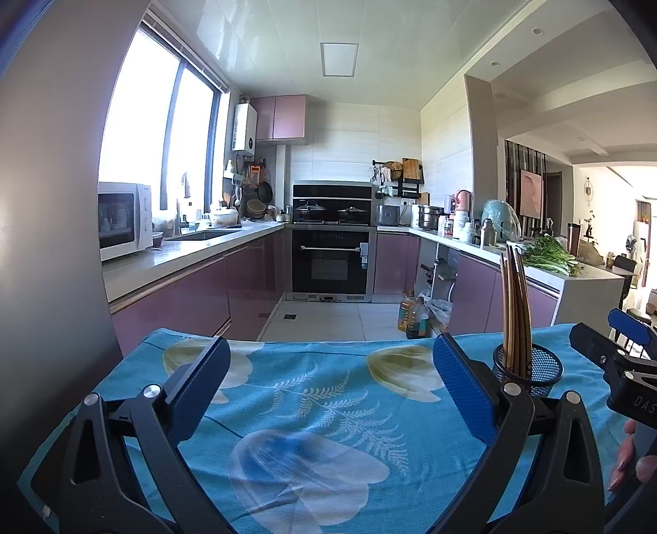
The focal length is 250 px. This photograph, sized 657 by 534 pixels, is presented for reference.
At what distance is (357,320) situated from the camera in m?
2.089

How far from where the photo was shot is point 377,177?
265.5 centimetres

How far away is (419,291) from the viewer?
202.0 cm

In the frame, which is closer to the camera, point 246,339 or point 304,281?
point 246,339

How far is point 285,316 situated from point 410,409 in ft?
6.296

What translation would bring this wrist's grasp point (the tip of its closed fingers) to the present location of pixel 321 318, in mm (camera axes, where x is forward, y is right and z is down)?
(1953, -84, 410)

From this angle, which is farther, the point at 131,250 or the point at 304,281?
the point at 304,281

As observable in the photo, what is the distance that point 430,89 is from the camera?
75.15 inches

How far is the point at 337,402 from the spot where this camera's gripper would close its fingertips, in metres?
0.186

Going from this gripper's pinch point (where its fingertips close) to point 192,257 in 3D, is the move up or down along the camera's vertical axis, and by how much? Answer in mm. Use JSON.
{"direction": "up", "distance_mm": 61}

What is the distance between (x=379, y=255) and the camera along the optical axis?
7.713 feet

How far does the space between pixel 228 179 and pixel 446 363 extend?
2.361 metres

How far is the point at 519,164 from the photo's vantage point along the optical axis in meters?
2.619

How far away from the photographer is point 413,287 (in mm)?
2303

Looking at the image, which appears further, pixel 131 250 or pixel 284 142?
pixel 284 142

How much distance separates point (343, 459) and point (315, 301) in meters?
2.290

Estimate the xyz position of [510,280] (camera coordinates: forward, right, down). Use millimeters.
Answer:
(238, 206, 17)

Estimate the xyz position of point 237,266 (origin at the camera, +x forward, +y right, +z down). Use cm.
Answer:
(120.8, -47.2, 0.4)

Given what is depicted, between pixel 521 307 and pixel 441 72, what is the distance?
2274 millimetres

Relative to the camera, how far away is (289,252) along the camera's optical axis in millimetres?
2359

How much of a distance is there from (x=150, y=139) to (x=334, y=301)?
2101mm

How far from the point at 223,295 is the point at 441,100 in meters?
2.460

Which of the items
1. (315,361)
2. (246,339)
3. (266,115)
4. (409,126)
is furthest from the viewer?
(409,126)

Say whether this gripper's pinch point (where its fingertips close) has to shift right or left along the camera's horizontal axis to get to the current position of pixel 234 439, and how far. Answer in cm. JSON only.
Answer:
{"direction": "left", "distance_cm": 9.7}

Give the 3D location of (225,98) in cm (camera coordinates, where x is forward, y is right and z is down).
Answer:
(184.3, -99.8, -157.1)

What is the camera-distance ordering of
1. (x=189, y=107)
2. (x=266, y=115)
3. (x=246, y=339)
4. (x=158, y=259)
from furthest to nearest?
1. (x=266, y=115)
2. (x=189, y=107)
3. (x=246, y=339)
4. (x=158, y=259)

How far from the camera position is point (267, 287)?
1882 mm
